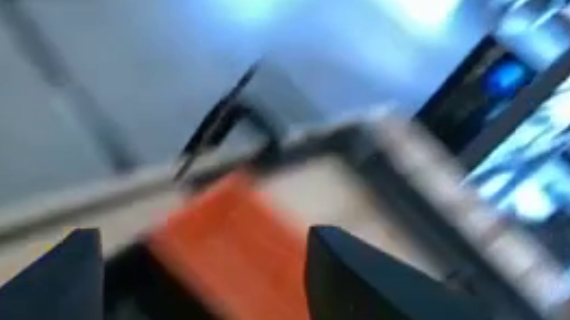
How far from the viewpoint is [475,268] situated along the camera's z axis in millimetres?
844

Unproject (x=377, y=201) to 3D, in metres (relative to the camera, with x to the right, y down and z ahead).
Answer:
(0.101, 0.047, 0.853)

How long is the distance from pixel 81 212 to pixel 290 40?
8.350 ft

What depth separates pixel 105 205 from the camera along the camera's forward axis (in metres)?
0.577

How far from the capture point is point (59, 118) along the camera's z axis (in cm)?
191.9

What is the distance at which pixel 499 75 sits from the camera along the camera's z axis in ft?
10.160

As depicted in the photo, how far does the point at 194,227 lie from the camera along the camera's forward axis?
510mm

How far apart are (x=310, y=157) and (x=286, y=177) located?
0.198ft

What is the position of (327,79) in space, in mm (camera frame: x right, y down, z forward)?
(158, -328, 2942)

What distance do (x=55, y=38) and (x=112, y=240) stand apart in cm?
178.5

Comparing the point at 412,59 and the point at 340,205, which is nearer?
the point at 340,205

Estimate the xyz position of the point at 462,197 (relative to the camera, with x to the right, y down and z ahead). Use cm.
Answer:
(21.8, 4.6, 96.3)

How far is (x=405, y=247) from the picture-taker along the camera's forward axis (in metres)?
0.820

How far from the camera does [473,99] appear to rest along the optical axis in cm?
314.1

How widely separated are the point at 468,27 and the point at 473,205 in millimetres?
3529

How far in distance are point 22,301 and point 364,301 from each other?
0.040 meters

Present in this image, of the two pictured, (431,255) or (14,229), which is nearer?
(14,229)

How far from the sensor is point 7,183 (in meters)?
1.652

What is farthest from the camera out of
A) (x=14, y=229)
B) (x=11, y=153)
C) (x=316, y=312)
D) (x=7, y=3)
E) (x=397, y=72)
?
(x=397, y=72)

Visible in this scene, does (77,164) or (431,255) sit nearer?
(431,255)

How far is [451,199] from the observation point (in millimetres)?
941

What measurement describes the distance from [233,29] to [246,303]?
239.3 cm

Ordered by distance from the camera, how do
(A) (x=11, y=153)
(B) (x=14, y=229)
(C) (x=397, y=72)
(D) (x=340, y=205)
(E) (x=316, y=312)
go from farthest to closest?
(C) (x=397, y=72) > (A) (x=11, y=153) > (D) (x=340, y=205) > (B) (x=14, y=229) > (E) (x=316, y=312)
